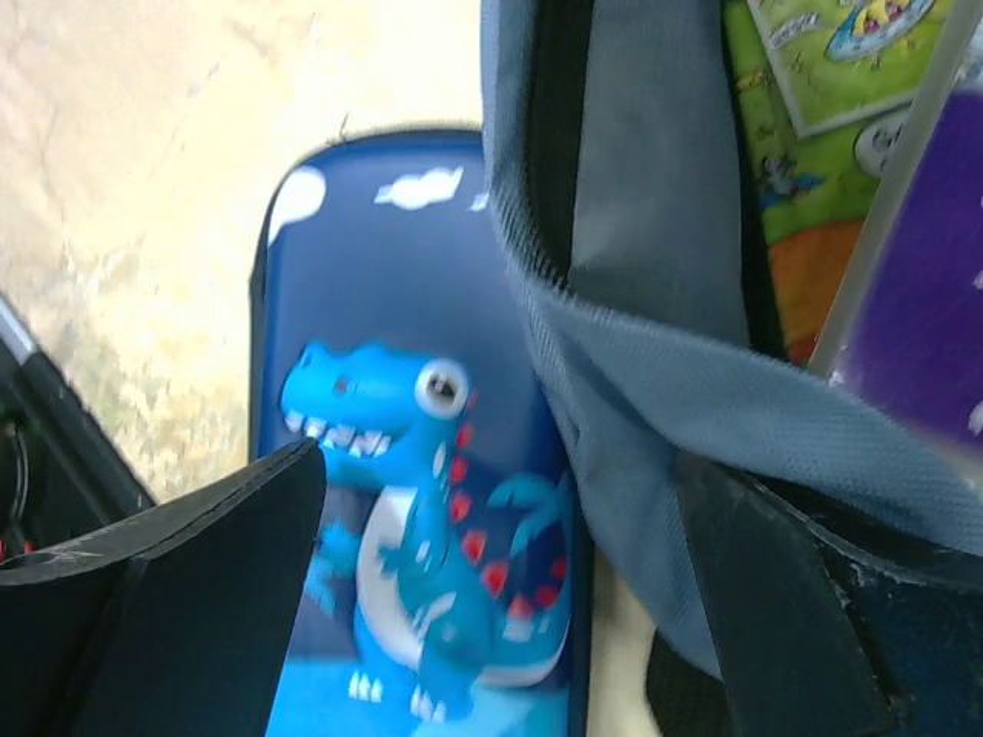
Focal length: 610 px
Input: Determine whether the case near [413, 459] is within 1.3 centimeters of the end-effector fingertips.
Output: Nope.
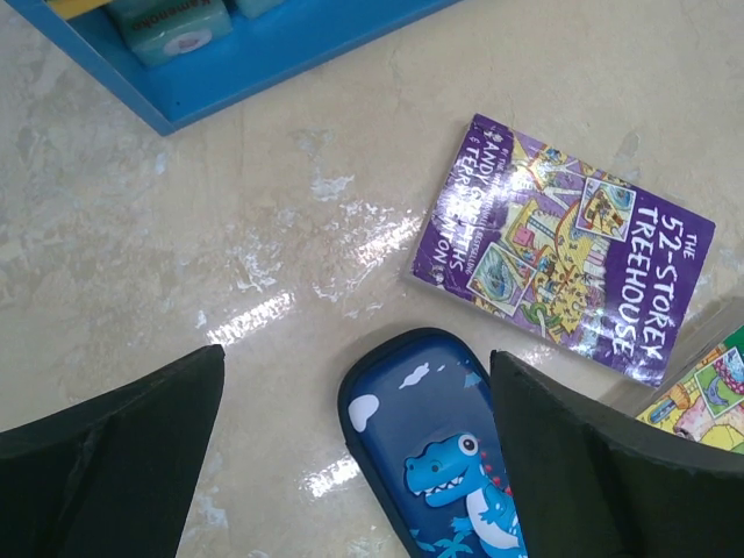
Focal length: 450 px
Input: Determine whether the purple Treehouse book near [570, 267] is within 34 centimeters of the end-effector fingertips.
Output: Yep.
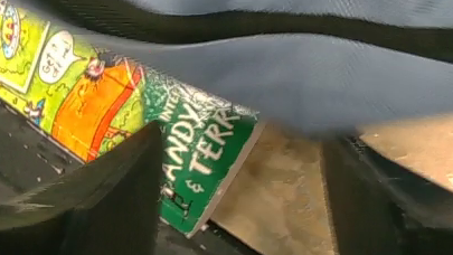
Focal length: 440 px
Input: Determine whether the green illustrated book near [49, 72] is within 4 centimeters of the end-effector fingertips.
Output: Nope.
